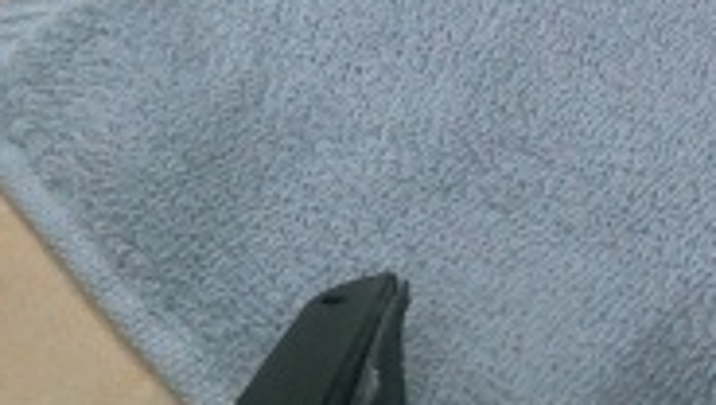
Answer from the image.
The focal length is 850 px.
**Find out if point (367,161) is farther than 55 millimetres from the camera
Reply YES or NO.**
YES

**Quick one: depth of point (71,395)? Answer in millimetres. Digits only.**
117

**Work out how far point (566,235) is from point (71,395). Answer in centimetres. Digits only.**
6.9

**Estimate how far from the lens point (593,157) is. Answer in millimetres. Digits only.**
128

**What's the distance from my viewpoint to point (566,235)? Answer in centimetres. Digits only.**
11.6

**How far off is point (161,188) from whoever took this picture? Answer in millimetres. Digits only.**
131

